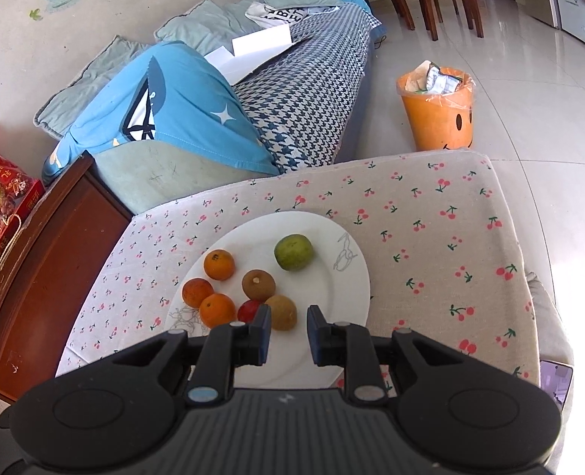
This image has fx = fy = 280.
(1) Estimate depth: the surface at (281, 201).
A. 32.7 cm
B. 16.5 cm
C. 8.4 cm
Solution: A.
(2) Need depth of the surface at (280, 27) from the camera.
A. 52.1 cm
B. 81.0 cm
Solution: B.
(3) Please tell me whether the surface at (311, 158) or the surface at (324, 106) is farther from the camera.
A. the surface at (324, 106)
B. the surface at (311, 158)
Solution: A.
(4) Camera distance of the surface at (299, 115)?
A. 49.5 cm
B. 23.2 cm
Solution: A.
